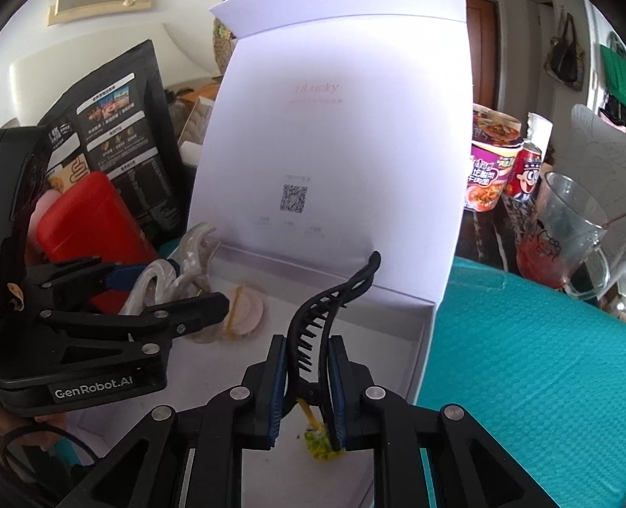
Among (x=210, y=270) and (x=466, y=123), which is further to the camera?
(x=210, y=270)

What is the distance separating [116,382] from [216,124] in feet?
0.719

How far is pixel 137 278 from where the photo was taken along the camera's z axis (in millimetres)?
150

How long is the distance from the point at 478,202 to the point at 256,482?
376mm

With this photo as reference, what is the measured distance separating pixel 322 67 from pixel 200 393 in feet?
0.896

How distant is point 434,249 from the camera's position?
14.3cm

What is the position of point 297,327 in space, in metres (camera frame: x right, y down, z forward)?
(-0.007, 0.033, 0.113)

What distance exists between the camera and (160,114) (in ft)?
0.731

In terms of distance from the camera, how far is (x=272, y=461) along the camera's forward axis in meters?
0.132

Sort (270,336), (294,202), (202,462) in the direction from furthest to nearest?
1. (270,336)
2. (294,202)
3. (202,462)

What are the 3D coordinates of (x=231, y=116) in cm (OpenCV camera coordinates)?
(-7.1, -12.3, 20.0)

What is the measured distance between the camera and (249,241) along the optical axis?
0.644ft

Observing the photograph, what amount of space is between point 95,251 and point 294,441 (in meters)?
0.228

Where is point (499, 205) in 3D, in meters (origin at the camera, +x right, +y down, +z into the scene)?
(0.273, -0.076, 0.305)

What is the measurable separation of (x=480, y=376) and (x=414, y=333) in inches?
2.64

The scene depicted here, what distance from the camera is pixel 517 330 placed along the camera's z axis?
16.5 cm

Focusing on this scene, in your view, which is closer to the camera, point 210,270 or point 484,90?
point 210,270

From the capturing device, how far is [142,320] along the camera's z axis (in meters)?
0.094

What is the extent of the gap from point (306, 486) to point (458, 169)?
221mm

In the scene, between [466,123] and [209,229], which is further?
[209,229]

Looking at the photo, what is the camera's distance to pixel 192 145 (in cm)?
27.1

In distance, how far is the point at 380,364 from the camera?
0.174m

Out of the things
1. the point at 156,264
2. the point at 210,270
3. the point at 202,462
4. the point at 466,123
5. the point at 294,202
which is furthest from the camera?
the point at 210,270
